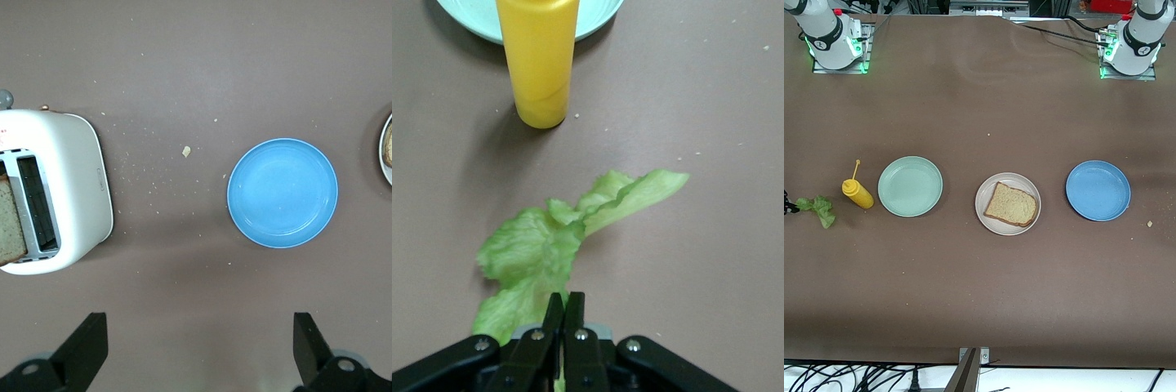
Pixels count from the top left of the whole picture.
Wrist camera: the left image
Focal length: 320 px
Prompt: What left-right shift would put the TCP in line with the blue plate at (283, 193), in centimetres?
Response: 12.2 centimetres to the right.

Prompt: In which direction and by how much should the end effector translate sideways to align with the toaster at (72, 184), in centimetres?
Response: 19.3 centimetres to the left.

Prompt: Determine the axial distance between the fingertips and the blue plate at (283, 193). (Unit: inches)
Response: 16.5 inches.

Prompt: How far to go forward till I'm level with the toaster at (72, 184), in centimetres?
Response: 27.0 centimetres.

